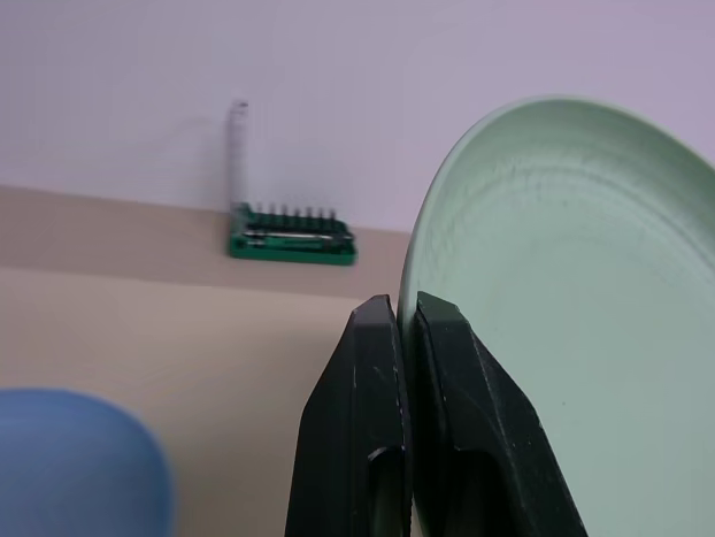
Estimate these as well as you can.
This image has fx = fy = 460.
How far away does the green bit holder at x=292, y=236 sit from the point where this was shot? about 56.4 centimeters
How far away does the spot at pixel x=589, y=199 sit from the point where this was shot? about 16.7 centimeters
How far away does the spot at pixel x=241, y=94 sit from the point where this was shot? about 56.0 centimeters
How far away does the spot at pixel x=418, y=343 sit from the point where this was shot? about 8.0 centimeters
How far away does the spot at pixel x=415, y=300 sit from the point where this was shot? about 8.9 centimeters
